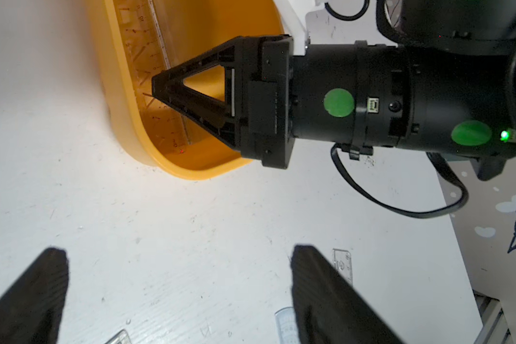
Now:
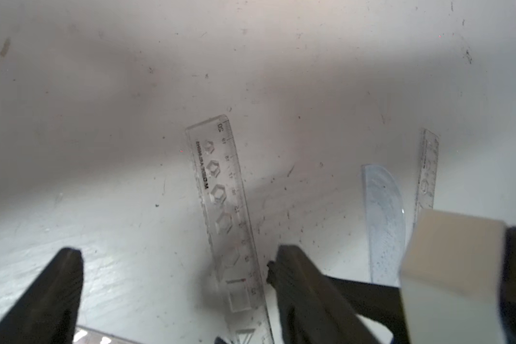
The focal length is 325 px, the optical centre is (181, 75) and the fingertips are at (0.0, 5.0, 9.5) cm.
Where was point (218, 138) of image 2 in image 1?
out of view
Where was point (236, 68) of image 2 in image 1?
[132, 278]
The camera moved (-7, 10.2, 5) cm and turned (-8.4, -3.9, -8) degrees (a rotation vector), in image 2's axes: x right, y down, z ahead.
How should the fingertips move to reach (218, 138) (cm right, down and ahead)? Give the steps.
In image 1: out of view, so can't triangulate
Depth by eye ≈ 19.5 cm
Right of the camera ≈ 2.3 cm
Down from the camera ≈ 3.6 cm
From the fingertips = (right, down, depth) − fingertips = (2.3, 3.6, 19.5) − (0.0, 5.0, 9.5) = (2.3, -1.4, 10.0) cm
Between the fingers? no
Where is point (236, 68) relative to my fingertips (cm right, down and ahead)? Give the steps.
In image 1: (132, 278)
Lens distortion: small, but non-square pixels can throw off triangulation
Depth by eye ≈ 20.5 cm
Right of the camera = (x − centre x) × depth ÷ focal length = (236 − 181) × 20.5 ÷ 325 = 3.5 cm
Down from the camera = (y − centre y) × depth ÷ focal length = (68 − 75) × 20.5 ÷ 325 = -0.4 cm
From the fingertips = (right, down, depth) − fingertips = (3.5, -0.4, 20.5) − (0.0, 5.0, 9.5) = (3.5, -5.4, 11.0) cm
Between the fingers? no
